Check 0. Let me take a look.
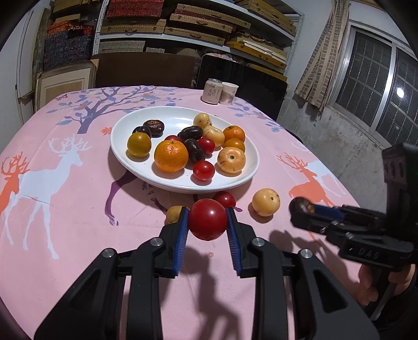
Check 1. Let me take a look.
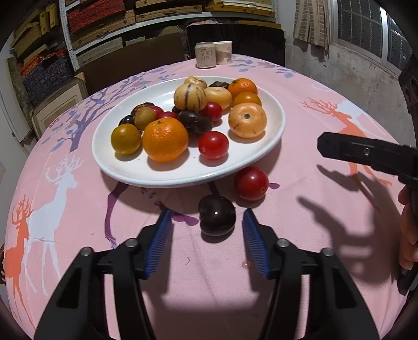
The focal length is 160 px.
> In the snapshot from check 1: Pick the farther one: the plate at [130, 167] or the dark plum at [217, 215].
the plate
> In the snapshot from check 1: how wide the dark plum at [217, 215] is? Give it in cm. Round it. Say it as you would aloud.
three centimetres
